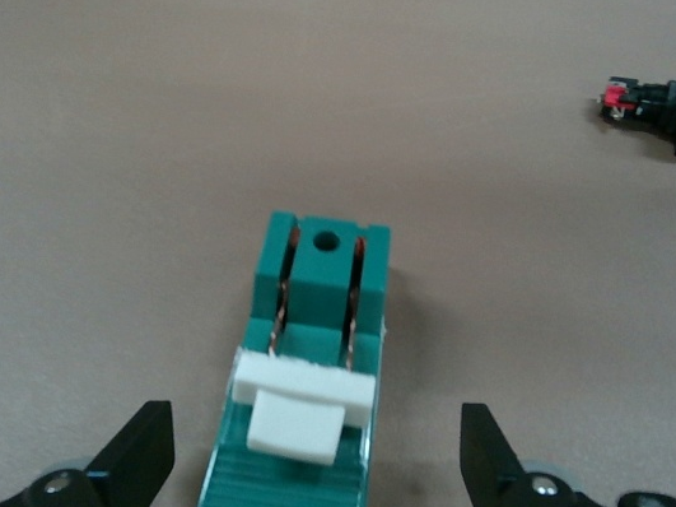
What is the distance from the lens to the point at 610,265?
0.23 meters

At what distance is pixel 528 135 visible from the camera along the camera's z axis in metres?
0.28

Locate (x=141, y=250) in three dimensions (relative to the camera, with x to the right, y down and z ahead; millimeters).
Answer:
(-84, -1, 212)

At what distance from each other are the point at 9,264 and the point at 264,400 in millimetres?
143

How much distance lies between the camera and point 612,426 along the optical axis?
17.7 centimetres

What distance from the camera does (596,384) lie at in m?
0.19

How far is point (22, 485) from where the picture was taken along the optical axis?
0.15 meters

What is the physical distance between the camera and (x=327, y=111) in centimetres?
28.2

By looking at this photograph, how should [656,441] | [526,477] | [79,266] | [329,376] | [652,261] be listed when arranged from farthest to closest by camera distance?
[652,261] > [79,266] > [656,441] > [329,376] > [526,477]

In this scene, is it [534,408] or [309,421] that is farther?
[534,408]

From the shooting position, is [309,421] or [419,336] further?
[419,336]

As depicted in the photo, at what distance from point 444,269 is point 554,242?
5.9cm

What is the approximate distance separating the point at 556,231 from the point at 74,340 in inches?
8.45

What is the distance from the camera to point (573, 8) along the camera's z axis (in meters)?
0.39

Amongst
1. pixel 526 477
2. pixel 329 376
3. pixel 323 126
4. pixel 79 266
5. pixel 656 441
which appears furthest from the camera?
pixel 323 126

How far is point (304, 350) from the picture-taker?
0.493ft

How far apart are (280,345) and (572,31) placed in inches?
13.78

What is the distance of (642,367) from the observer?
0.633ft

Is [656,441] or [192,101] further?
[192,101]

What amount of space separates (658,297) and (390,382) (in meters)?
0.13

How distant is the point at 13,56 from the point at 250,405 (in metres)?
0.28

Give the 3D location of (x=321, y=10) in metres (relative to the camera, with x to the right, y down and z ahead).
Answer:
(-0.012, -0.177, 0.355)

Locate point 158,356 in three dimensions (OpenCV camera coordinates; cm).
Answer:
(-6.6, 3.8, 18.3)
